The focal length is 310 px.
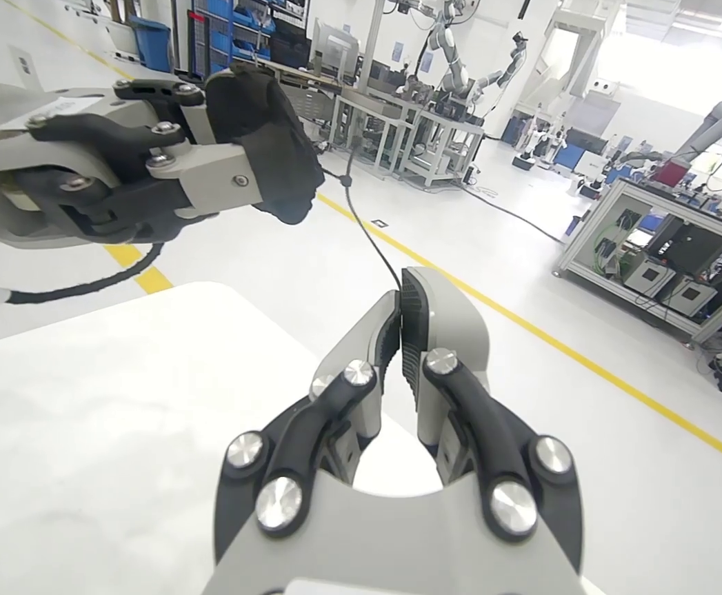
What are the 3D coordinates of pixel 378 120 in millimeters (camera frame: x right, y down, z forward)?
(247, -2236, 3797)

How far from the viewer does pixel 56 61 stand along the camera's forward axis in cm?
365.7

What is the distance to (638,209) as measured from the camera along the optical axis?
2217 mm

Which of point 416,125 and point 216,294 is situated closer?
point 216,294

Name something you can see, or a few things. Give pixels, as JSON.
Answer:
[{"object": "zip tie", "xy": [380, 251]}]

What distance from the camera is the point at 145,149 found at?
0.12 metres

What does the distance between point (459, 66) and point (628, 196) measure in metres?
2.03

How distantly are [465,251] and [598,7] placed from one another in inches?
213.97

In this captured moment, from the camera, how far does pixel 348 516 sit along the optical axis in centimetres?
6.0

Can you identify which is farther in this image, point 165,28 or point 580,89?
point 580,89

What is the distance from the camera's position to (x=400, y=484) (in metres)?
0.37

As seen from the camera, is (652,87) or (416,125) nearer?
(416,125)

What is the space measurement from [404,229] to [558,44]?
5.39 meters

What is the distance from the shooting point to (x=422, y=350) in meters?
0.10

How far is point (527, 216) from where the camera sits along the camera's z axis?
154.25 inches

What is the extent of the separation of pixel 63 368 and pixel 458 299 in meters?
0.48

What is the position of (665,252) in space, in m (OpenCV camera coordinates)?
(2.683, -0.393, 2.364)

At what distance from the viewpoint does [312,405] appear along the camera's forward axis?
0.08 m
